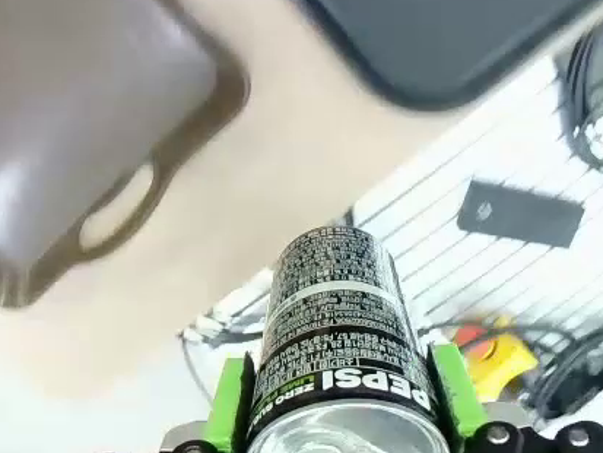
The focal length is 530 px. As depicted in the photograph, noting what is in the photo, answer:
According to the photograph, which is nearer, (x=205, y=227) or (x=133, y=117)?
(x=133, y=117)

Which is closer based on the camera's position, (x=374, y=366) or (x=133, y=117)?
(x=374, y=366)

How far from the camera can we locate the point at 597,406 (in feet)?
2.267

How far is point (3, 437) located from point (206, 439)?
2.409ft

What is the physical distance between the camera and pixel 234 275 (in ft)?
1.373

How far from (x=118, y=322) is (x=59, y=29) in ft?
0.811

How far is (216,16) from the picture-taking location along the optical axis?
320 millimetres

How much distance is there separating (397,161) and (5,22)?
29.6cm

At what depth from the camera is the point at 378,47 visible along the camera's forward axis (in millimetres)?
335

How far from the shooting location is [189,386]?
0.663 metres

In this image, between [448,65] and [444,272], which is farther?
[444,272]

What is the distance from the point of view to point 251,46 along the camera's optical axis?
33.2cm

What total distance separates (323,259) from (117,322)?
327mm

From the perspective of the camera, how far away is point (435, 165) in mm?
548

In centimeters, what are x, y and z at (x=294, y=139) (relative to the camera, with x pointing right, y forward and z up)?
(-0.5, 36.6, 6.1)

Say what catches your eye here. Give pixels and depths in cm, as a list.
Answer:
- can (330,298): 14.2 cm

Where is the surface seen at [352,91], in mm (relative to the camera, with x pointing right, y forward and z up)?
(35, 350, 91)

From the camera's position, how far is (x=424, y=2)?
1.054 feet
